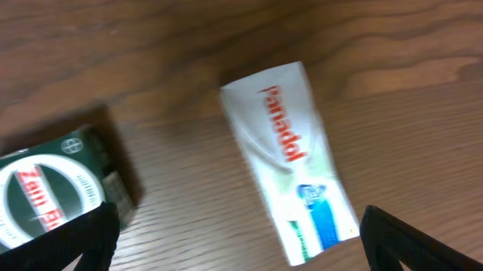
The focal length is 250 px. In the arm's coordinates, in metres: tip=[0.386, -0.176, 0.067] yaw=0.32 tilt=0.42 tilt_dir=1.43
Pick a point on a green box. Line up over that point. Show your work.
Green box: at (45, 191)
Where the gripper would land: (218, 178)
Error right in the picture: about -0.095 m
Error up in the picture: about 0.002 m
Picture right, in the arm's axes = (cos(yaw), sin(yaw)) = (cos(0.32), sin(0.32)) = (0.949, 0.315)
Picture up, in the arm's axes = (-sin(yaw), cos(yaw)) = (-0.315, 0.949)
Move = error right * picture right + error up * picture up = -0.095 * (0.949, 0.315) + 0.002 * (-0.315, 0.949) = (-0.091, -0.028) m
Target = tip + move = (0.386, -0.176) + (-0.091, -0.028) = (0.295, -0.204) m
Distance to move = sqrt((-0.091)^2 + (-0.028)^2) = 0.095 m
Lined up before the move (within 0.02 m)? 0.095 >= 0.02, so no
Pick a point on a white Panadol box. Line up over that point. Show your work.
White Panadol box: at (290, 157)
Where the gripper would land: (218, 178)
Error right in the picture: about 0.039 m
Error up in the picture: about 0.019 m
Picture right, in the arm's axes = (cos(yaw), sin(yaw)) = (cos(0.32), sin(0.32)) = (0.949, 0.315)
Picture up, in the arm's axes = (-sin(yaw), cos(yaw)) = (-0.315, 0.949)
Move = error right * picture right + error up * picture up = 0.039 * (0.949, 0.315) + 0.019 * (-0.315, 0.949) = (0.031, 0.030) m
Target = tip + move = (0.386, -0.176) + (0.031, 0.030) = (0.417, -0.146) m
Distance to move = sqrt(0.031^2 + 0.030^2) = 0.043 m
Lined up before the move (within 0.02 m)? 0.043 >= 0.02, so no
